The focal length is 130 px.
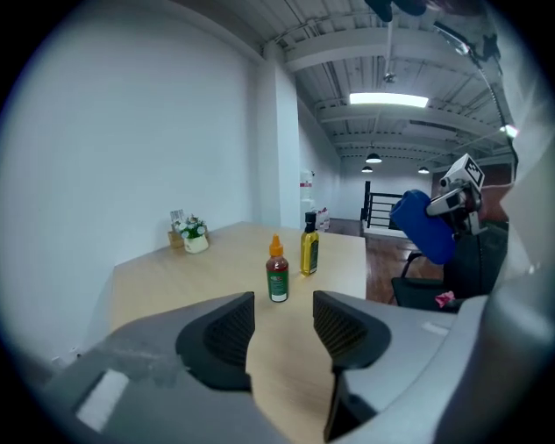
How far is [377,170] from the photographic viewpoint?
3.93 meters

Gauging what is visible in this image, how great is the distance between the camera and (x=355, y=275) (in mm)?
393

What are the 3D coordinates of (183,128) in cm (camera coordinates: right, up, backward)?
(-60.8, 60.8, -65.2)

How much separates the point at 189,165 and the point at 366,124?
428.9 centimetres

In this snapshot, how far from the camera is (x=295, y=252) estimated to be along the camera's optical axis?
58.2 centimetres

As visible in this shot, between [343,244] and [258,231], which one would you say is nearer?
[343,244]

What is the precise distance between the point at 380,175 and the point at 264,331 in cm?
554.3

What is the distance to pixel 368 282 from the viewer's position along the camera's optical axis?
1301mm

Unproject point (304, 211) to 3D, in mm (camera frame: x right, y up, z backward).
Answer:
(416, 155, -1998)

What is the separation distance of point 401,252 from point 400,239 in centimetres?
78.9

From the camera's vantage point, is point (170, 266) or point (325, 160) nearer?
point (170, 266)

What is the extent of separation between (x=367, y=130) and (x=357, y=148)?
121.5 centimetres

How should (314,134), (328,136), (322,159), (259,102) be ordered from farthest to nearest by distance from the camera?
(328,136), (322,159), (314,134), (259,102)

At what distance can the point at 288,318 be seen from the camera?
26.4cm

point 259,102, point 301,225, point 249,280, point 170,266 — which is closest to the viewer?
point 249,280

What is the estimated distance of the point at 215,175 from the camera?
3.048 feet

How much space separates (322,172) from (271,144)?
2414 millimetres

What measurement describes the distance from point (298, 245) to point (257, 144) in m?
1.17

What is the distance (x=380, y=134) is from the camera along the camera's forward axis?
10.027 ft

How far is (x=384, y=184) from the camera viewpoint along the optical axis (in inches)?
151.38

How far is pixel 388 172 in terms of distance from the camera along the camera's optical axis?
3.70 metres

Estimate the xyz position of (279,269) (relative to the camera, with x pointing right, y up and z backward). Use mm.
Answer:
(4, -106, -284)

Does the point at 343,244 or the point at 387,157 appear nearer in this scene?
the point at 343,244
